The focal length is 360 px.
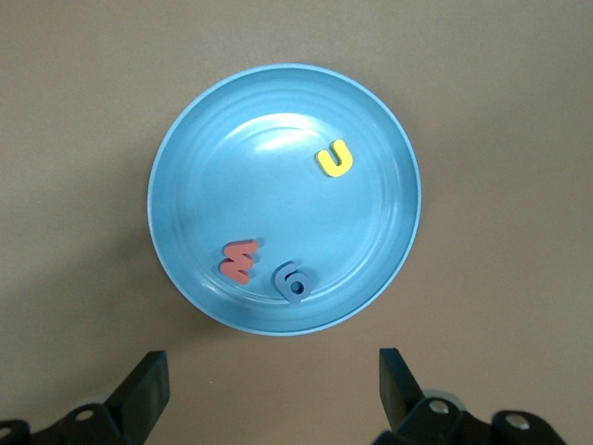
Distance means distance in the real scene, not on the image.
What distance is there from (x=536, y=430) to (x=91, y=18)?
1.000 ft

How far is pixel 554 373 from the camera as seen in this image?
371 mm

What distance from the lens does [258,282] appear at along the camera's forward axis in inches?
11.24

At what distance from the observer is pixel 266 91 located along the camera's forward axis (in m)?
0.249

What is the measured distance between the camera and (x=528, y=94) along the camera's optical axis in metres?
0.295

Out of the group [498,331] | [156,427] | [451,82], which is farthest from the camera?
[498,331]

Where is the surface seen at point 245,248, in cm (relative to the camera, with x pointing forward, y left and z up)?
(27.3, 4.1, -1.9)

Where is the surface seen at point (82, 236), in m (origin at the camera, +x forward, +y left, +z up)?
(0.261, 0.158, -0.009)

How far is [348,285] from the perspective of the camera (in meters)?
0.293

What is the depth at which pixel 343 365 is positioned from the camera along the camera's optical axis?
325mm

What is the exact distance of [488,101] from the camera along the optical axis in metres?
0.291

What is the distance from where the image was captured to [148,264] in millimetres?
273

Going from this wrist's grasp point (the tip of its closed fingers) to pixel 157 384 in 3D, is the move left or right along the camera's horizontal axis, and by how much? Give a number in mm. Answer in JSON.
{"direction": "left", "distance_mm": 43}

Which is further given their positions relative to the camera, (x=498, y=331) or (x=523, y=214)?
(x=498, y=331)

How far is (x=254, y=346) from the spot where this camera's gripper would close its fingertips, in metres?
0.150

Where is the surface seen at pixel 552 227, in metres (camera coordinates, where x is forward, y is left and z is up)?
(0.330, -0.236, -0.003)

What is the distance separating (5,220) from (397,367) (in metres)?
0.275

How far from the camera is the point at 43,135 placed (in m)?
0.241

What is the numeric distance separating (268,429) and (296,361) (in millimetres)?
74

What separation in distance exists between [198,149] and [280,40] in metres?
0.097

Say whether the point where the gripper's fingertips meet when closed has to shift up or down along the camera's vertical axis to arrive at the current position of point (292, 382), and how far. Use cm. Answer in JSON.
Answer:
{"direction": "down", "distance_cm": 8.2}

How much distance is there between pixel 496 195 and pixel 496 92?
8.6cm

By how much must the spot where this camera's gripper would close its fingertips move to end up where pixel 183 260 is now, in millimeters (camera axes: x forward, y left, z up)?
(96, 72, 33)

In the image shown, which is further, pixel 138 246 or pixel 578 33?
pixel 578 33

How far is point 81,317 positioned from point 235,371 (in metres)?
0.130

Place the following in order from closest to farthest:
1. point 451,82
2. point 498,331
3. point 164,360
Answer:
1. point 164,360
2. point 451,82
3. point 498,331
